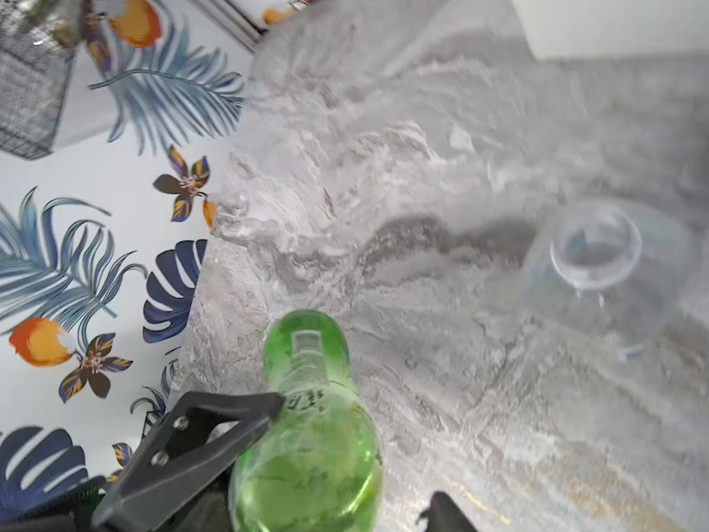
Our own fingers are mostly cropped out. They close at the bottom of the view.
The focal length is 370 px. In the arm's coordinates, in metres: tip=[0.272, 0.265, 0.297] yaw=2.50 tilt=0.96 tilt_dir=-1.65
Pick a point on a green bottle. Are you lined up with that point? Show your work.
Green bottle: pixel (311, 445)
Going straight down, the gripper lands at: (537, 457)
Error right in the picture ≈ -0.037 m
Error up in the picture ≈ 0.014 m
Picture right, in the arm's axes = (cos(yaw), sin(yaw)) = (cos(2.50), sin(2.50)) = (-0.801, 0.598)
Picture up, in the arm's axes = (-sin(yaw), cos(yaw)) = (-0.598, -0.801)
Move = error right × picture right + error up × picture up = -0.037 × (-0.801, 0.598) + 0.014 × (-0.598, -0.801) = (0.021, -0.033) m
New position = tip + move = (0.272, 0.265) + (0.021, -0.033) = (0.293, 0.232) m
Distance to move = √(0.021² + (-0.033)²) = 0.039 m
Lined up (within 0.02 m)? 0.039 ≥ 0.02, so no
